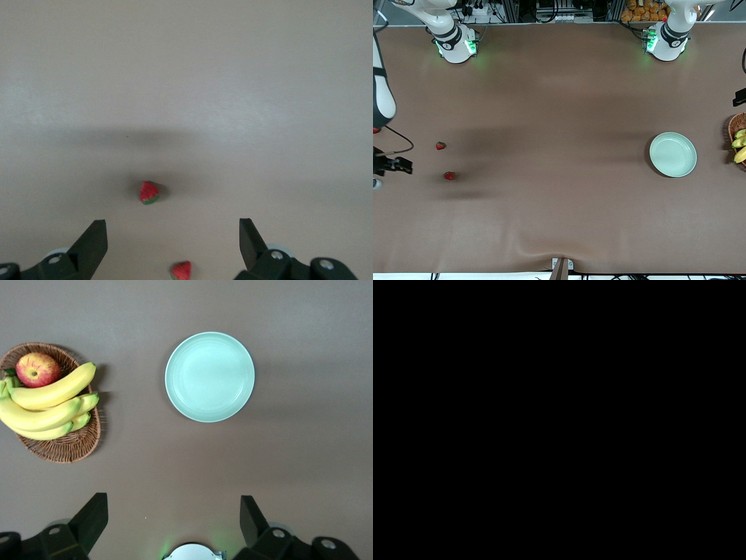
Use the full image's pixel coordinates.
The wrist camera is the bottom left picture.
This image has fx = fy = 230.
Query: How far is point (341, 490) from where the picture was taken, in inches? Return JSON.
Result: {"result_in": 24.7}
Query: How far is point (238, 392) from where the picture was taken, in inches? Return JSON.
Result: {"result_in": 20.7}
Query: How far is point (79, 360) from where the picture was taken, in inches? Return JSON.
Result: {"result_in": 19.9}
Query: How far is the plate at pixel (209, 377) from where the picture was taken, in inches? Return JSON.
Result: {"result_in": 20.5}
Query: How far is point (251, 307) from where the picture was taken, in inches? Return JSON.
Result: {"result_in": 18.9}
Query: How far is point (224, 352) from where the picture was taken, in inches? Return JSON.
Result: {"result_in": 19.8}
